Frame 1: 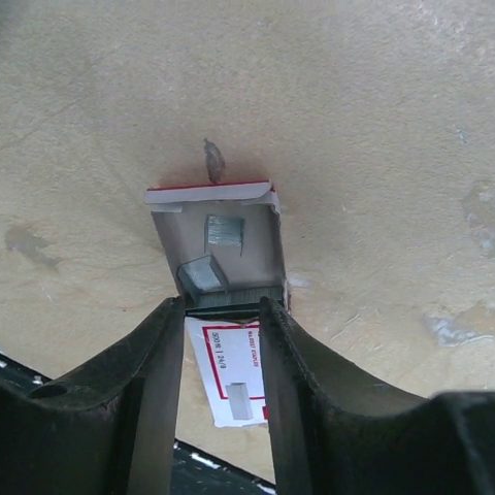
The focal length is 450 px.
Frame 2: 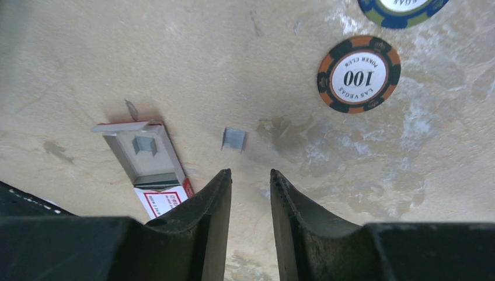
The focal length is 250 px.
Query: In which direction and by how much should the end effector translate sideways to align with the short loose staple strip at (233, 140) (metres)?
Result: Left by 0.010m
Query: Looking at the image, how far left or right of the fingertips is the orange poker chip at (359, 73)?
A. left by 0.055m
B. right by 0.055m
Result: B
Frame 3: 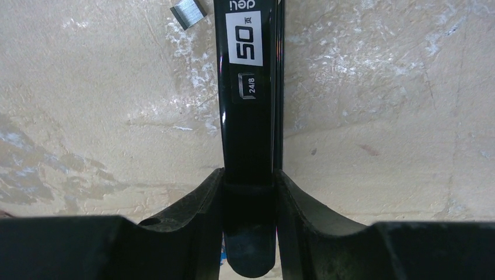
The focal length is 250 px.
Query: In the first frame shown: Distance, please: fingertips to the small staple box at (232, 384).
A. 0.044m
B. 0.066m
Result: A
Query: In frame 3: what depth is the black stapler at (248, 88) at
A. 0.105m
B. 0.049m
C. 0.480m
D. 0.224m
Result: A
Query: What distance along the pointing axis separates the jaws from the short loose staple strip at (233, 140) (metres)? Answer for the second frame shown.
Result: 0.029m
